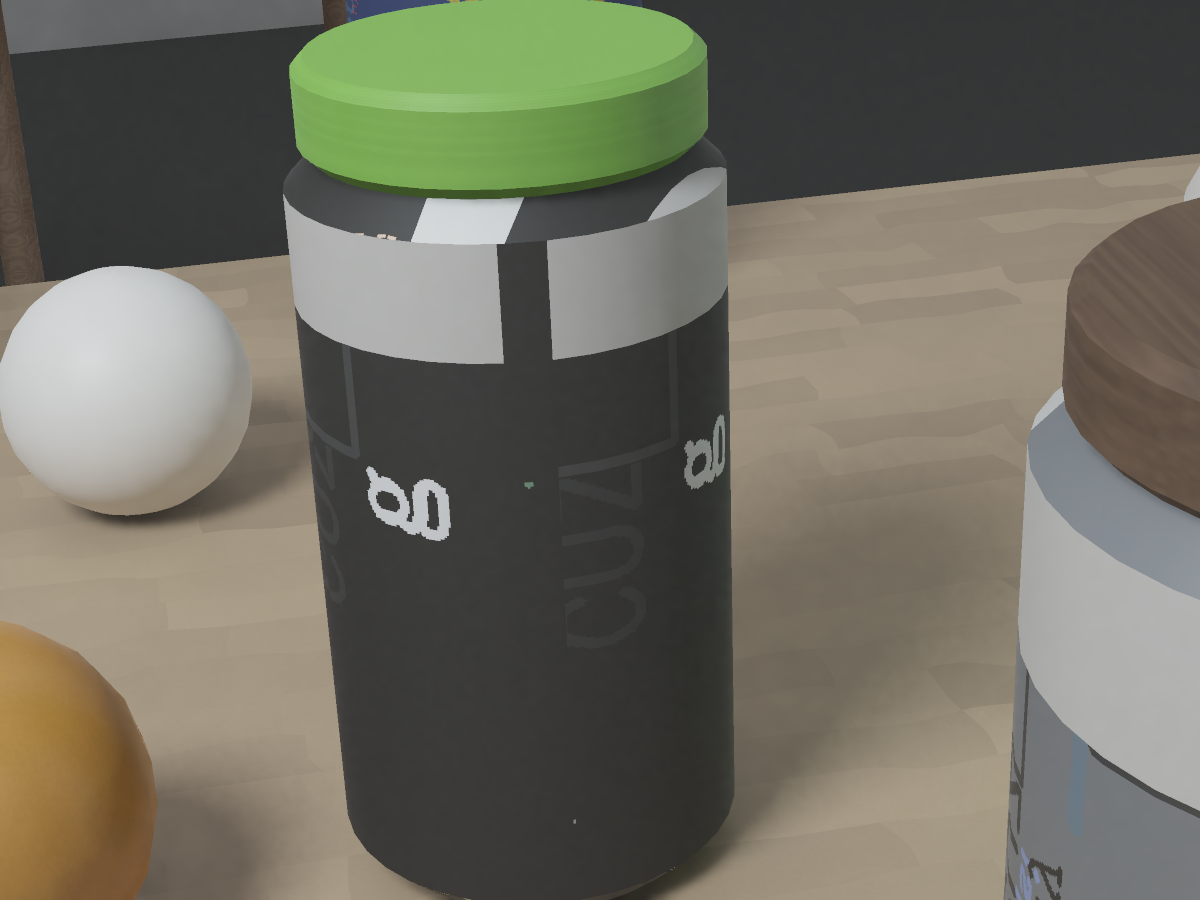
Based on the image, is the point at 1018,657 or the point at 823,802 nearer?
the point at 1018,657

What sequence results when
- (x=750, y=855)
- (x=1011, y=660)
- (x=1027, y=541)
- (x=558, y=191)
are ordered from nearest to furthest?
1. (x=1027, y=541)
2. (x=558, y=191)
3. (x=750, y=855)
4. (x=1011, y=660)

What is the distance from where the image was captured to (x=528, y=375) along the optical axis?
299 millimetres

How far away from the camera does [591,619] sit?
318 mm

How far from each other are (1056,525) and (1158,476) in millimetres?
16

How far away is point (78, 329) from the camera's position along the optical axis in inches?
17.94

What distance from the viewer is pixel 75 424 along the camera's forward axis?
45.4 cm

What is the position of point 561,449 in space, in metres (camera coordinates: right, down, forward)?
(-0.006, 0.000, 0.305)

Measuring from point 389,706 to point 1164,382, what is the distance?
0.540 ft

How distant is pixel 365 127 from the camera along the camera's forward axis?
292 mm

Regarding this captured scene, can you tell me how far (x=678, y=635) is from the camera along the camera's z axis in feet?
1.08

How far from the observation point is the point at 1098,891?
221 mm

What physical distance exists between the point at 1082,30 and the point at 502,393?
3.31 m

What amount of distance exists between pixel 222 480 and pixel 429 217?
222 millimetres

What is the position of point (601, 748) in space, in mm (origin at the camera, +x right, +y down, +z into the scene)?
(0, 47, 327)

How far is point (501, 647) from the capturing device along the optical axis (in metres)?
0.32

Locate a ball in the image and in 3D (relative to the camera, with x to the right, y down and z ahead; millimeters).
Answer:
(125, 390), at (-102, -13, 453)

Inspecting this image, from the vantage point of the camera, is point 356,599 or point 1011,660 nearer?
point 356,599
